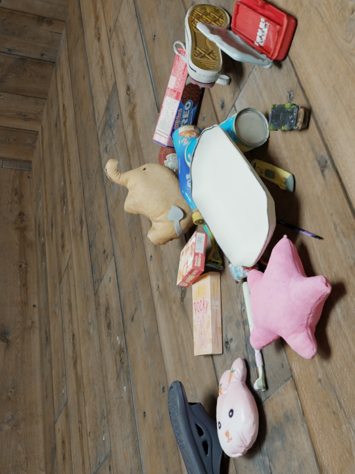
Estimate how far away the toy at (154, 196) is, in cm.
129.7
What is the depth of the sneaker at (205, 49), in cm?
117.6
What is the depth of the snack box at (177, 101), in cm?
130.5
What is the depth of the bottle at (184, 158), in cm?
124.1
